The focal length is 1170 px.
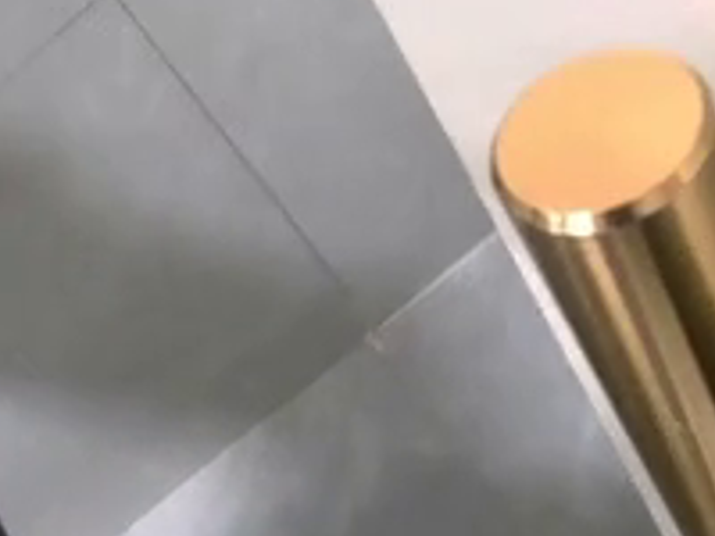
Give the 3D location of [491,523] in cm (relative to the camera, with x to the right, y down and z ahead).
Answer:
(9.0, 17.6, 80.6)

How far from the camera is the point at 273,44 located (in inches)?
27.60

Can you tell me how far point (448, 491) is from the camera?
2.732 feet

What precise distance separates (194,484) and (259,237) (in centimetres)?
24.3

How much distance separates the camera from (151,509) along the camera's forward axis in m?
0.935

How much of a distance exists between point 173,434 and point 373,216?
22.9 centimetres

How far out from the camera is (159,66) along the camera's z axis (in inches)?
26.55

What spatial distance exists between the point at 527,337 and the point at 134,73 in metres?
0.359

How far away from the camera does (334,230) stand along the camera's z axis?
2.700 ft

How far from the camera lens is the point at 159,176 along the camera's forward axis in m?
0.725

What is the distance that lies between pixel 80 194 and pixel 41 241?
0.040 meters

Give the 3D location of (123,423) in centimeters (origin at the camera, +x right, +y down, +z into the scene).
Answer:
(-17.6, 11.6, 85.9)

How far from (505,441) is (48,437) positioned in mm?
329

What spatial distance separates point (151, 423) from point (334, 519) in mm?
155

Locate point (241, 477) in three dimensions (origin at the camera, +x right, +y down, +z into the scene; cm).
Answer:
(-9.2, 16.5, 91.0)

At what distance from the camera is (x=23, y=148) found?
0.670 metres

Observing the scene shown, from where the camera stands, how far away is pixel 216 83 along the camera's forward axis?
70.1cm

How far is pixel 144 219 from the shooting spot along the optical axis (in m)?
0.744
